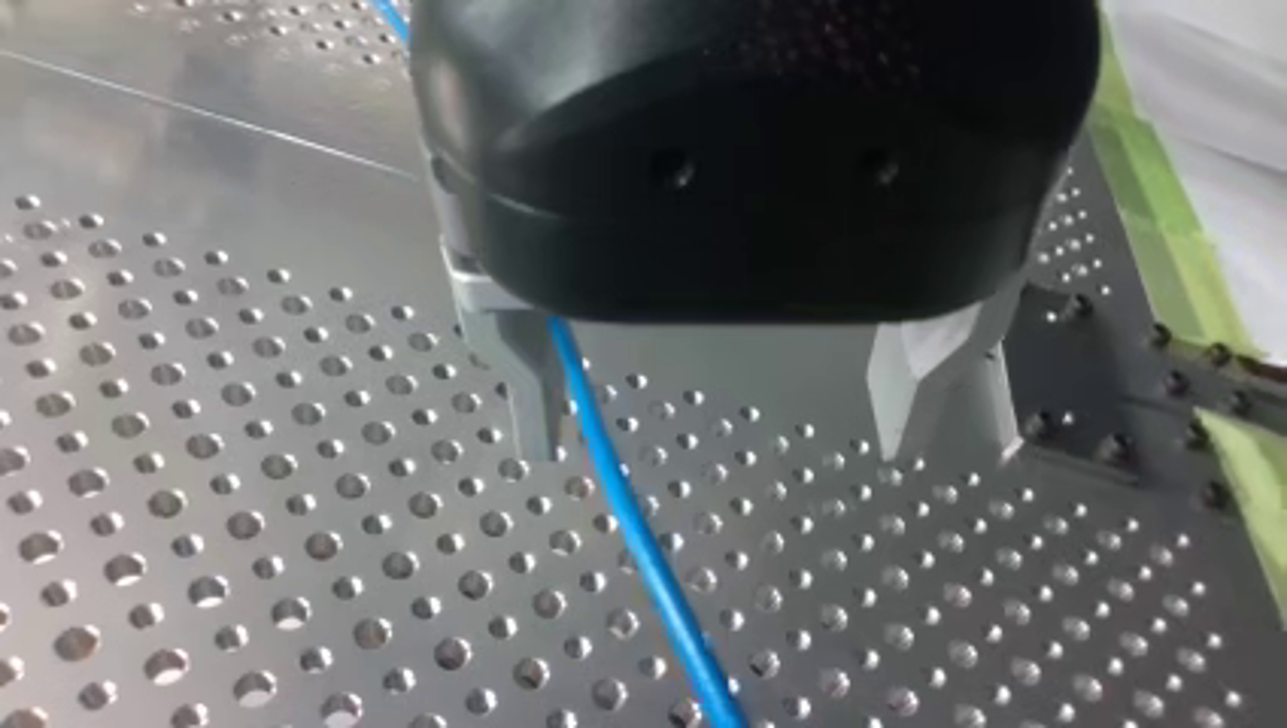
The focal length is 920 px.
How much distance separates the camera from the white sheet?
About 0.658 m.
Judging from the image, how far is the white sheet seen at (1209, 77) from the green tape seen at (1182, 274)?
About 0.300 m.
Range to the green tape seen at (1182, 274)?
About 0.451 m.
